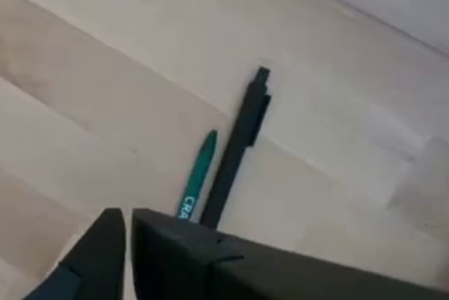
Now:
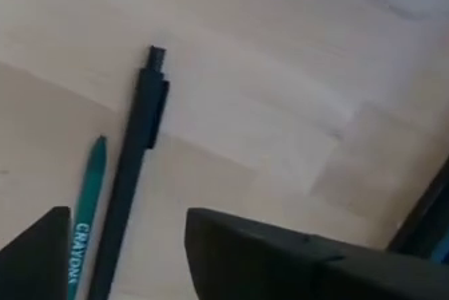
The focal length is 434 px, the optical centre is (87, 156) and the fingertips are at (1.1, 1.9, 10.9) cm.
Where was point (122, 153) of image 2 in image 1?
[227, 146]
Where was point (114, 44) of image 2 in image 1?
[229, 65]
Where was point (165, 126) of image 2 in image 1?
[263, 130]
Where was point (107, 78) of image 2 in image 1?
[223, 88]
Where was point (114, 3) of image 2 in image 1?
[234, 36]
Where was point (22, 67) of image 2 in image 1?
[161, 73]
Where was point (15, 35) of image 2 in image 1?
[159, 50]
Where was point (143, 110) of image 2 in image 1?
[247, 115]
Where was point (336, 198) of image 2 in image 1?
[411, 217]
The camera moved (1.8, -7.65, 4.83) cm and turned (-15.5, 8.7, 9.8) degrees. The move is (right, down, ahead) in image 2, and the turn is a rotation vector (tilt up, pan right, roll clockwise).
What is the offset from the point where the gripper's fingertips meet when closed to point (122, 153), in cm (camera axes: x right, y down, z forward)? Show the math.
Same point in image 1: (227, 146)
Lens distortion: small
Corrected for the turn = (227, 146) rotated by (15.5, -8.7, -9.8) degrees = (148, 9)
Disparity in y = 9 − 153 = -144 px
Pixels from centre = 9 − 156 = -147 px
Depth = (focal length × move down − pixels from centre × move ahead) ÷ disparity = (434 × (-7.65) − (-147) × 4.83) ÷ (-144) = (-3320.1 − (-710.01)) ÷ (-144) = -2610.09 ÷ (-144) = 18.1 cm
Right of the camera = (x − centre x) × depth ÷ focal length = (122 − 87) × 18.1 ÷ 434 = 1.5 cm
Down from the camera = (y − centre y) × depth ÷ focal length = (153 − 156) × 18.1 ÷ 434 = -0.1 cm
From the fingertips = (right, down, depth) − fingertips = (1.5, -0.1, 18.1) − (1.1, 1.9, 10.9) = (0.4, -2.0, 7.2) cm
Would closing now pinch that exact spot? no
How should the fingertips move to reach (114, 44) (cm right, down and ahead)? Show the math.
Same point in image 1: (229, 65)
Lens distortion: small
Corrected for the turn = (229, 65) rotated by (15.5, -8.7, -9.8) degrees = (141, -82)
Disparity in y = -82 − 44 = -126 px
Pixels from centre = -82 − 156 = -238 px
Depth = (focal length × move down − pixels from centre × move ahead) ÷ disparity = (434 × (-7.65) − (-238) × 4.83) ÷ (-126) = (-3320.1 − (-1149.54)) ÷ (-126) = -2170.56 ÷ (-126) = 17.2 cm
Right of the camera = (x − centre x) × depth ÷ focal length = (114 − 87) × 17.2 ÷ 434 = 1.1 cm
Down from the camera = (y − centre y) × depth ÷ focal length = (44 − 156) × 17.2 ÷ 434 = -4.4 cm
From the fingertips = (right, down, depth) − fingertips = (1.1, -4.4, 17.2) − (1.1, 1.9, 10.9) = (0.0, -6.3, 6.3) cm
Would closing now pinch that exact spot? no
